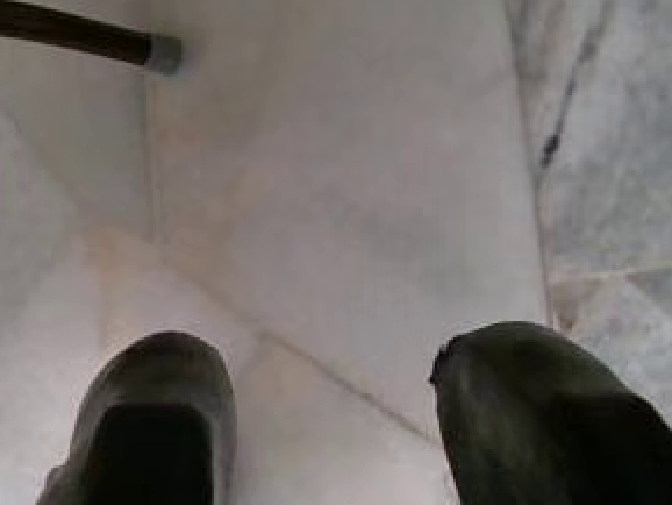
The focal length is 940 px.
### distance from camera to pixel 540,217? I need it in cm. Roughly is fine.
66 cm

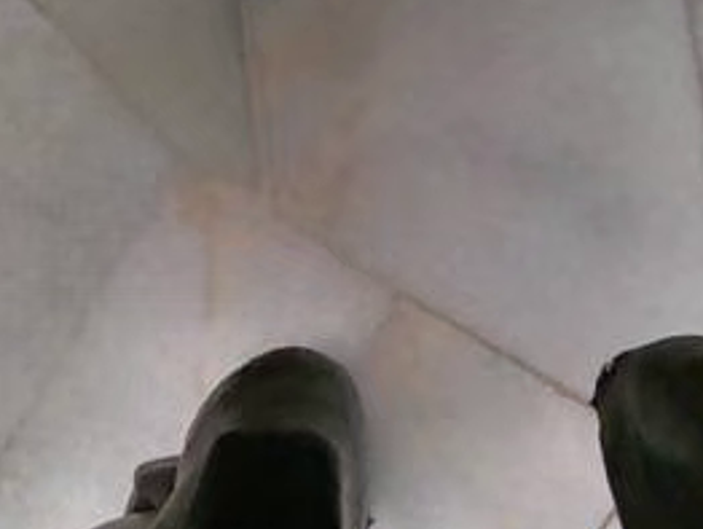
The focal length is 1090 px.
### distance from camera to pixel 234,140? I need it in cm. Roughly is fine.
63 cm

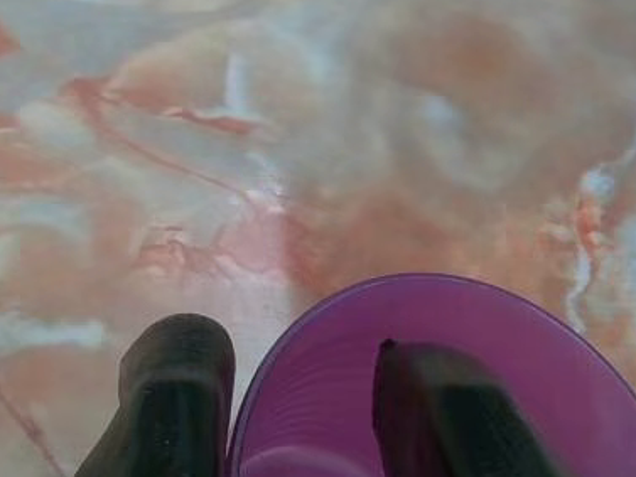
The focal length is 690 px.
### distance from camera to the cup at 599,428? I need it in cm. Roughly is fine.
12 cm

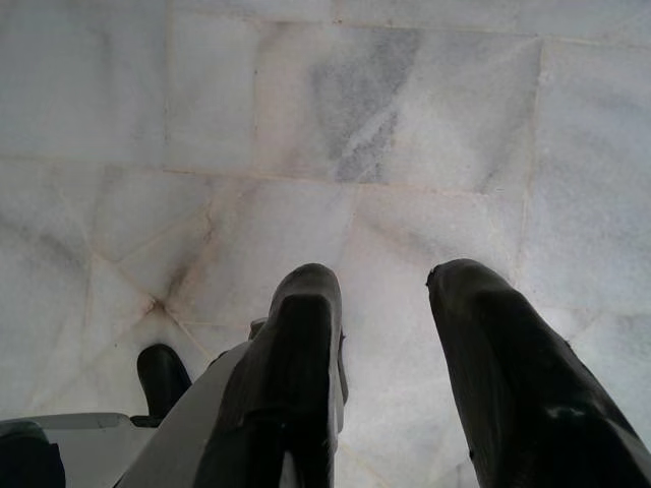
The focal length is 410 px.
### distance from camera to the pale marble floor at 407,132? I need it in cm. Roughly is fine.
65 cm

